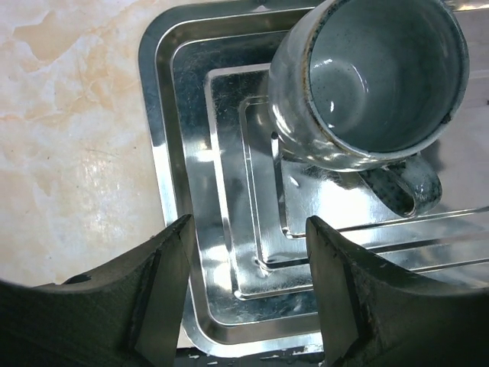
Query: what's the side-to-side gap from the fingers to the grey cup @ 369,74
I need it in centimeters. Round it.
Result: right: 8 centimeters
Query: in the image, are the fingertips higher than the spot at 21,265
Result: yes
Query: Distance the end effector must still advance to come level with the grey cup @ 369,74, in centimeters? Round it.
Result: 10 centimeters
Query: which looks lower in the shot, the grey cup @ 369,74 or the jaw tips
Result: the jaw tips
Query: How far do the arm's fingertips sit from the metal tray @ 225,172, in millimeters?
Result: 80 millimeters
